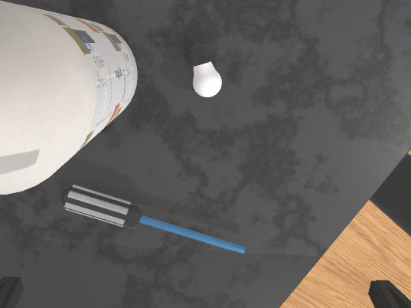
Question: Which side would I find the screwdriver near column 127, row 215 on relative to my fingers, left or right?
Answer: From what I can see, left.

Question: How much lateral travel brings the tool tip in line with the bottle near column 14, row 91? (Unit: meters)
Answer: Something like 0.053 m to the left.

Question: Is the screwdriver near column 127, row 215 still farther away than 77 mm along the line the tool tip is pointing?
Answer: yes

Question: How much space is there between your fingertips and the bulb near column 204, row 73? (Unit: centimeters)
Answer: About 18.0 cm straight-line.

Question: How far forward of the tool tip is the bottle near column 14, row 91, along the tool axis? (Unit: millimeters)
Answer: It's 31 mm.

